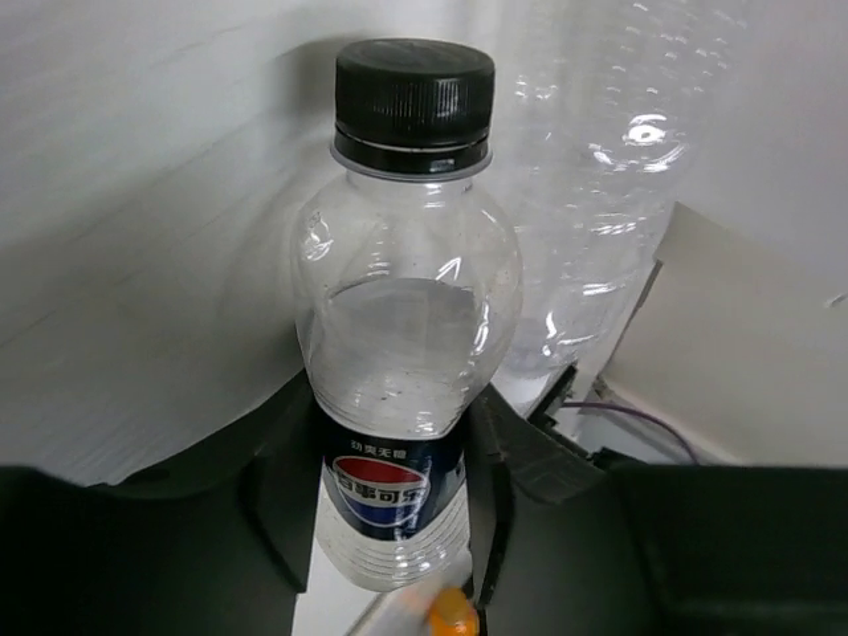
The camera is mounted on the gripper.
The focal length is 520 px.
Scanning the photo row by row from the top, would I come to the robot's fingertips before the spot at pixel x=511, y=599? Yes
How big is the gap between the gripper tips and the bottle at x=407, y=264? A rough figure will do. About 6cm
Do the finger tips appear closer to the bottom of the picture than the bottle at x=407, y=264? Yes
